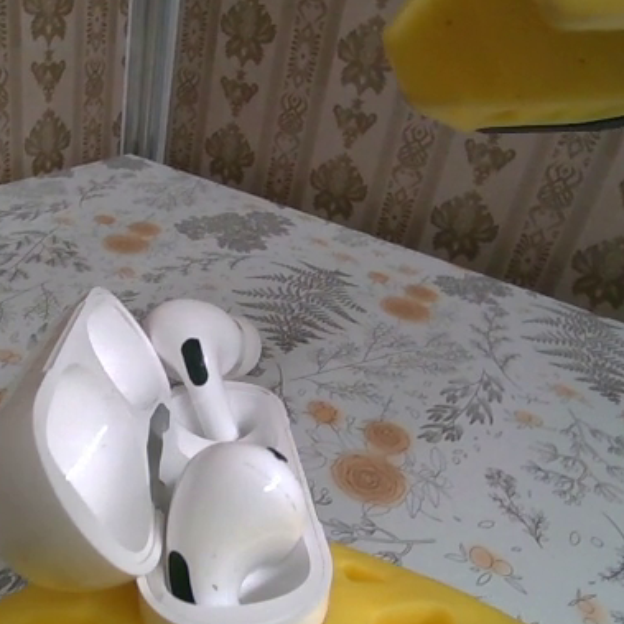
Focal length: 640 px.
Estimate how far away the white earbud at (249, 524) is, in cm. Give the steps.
True size ≈ 1.4 cm
Edge pixels: (167, 524), (303, 524)
Size in the image = 303 − 167 = 136 px
Distance from the camera = focal length × true size / size in the image = 640 × 1.4 / 136 = 6.6 cm
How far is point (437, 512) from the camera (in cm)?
32.2
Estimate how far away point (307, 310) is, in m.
0.49
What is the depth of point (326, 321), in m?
0.48
